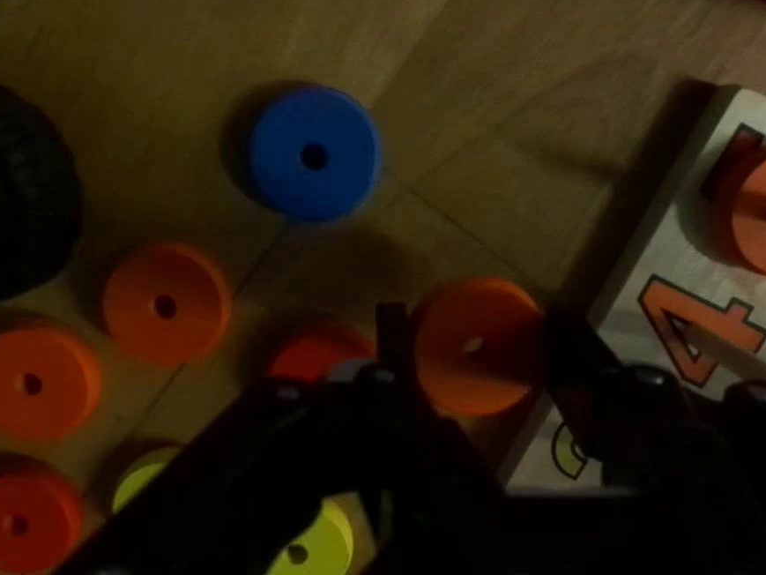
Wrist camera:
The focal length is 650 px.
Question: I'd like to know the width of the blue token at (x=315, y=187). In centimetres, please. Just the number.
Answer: 3.9

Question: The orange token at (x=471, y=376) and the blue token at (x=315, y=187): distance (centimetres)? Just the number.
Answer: 6.9

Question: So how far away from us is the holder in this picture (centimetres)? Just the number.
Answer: 19.2

